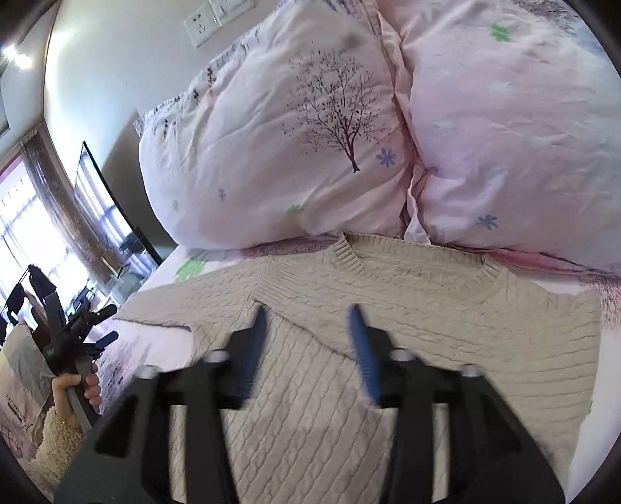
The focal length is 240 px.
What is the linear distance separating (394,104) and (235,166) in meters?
0.218

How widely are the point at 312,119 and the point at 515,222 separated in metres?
0.243

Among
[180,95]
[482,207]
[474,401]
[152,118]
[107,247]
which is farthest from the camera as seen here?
[107,247]

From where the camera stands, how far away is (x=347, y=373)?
0.225m

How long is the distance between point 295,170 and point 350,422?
290mm

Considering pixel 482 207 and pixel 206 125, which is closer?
pixel 482 207

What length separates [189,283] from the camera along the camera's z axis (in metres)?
0.454

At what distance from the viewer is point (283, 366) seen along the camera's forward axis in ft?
0.859

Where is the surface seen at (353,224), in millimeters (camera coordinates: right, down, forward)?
(56, -42, 307)

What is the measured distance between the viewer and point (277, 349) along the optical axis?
11.03 inches

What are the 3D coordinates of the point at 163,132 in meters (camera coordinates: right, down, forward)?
(-0.291, -0.244, 0.360)

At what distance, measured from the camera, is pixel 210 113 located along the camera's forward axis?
11.05 inches

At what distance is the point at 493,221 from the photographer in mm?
189

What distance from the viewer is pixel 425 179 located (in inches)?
9.69

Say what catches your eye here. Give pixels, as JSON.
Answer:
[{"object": "beige cable-knit sweater", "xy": [408, 310]}]

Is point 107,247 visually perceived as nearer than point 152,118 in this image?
No

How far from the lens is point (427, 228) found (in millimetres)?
260

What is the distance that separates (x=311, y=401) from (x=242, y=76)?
15.33 inches
